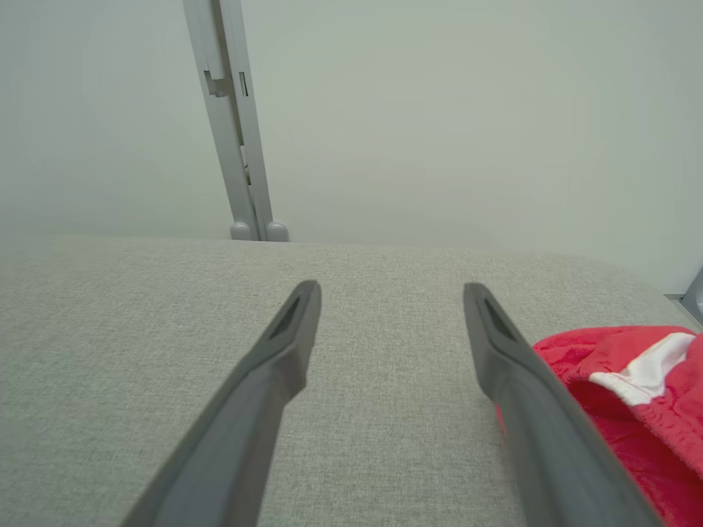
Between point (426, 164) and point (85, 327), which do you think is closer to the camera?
point (85, 327)

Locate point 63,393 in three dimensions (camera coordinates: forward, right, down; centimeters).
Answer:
(24.3, -18.5, 8.4)

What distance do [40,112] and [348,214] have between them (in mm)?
542

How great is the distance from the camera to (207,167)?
0.66 metres

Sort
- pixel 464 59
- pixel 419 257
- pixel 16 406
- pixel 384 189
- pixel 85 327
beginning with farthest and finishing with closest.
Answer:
pixel 384 189
pixel 464 59
pixel 419 257
pixel 85 327
pixel 16 406

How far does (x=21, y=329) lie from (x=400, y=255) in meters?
0.33

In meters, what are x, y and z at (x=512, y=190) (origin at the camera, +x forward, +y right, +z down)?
(0.649, 0.298, -0.134)

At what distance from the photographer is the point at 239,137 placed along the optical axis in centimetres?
64.0

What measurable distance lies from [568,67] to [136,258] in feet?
2.13

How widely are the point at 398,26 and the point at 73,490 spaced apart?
61.3cm

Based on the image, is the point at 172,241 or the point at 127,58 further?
the point at 127,58

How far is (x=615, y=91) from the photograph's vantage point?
0.55 meters

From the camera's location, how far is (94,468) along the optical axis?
0.20 m

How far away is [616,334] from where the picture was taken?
202 mm

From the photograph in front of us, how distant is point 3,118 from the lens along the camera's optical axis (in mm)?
629

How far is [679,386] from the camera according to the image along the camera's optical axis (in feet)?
0.52

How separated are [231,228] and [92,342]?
47.1cm

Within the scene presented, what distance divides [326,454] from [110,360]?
0.558 feet

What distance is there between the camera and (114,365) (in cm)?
26.0

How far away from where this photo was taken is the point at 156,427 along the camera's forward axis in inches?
8.75

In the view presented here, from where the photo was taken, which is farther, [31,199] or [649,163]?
[31,199]

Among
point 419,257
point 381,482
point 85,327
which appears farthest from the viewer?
point 419,257

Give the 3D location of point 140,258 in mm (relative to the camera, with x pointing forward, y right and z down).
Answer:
(381, -212, -6)
